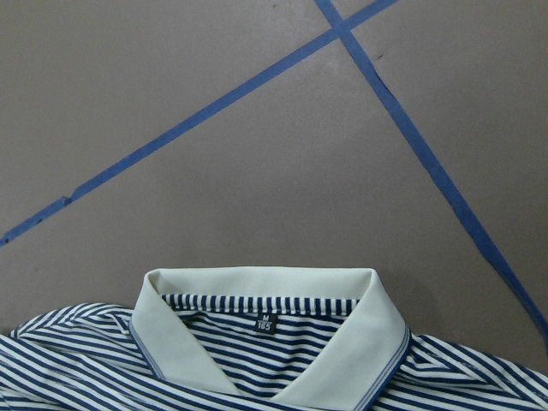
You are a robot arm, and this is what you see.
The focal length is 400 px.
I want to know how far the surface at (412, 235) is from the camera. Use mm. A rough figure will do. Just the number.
262
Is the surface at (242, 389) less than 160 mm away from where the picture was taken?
no
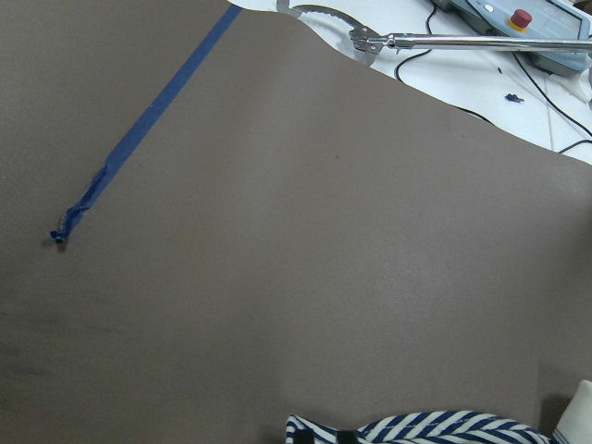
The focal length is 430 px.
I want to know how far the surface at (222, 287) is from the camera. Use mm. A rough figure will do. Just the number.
228
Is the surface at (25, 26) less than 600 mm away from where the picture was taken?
yes
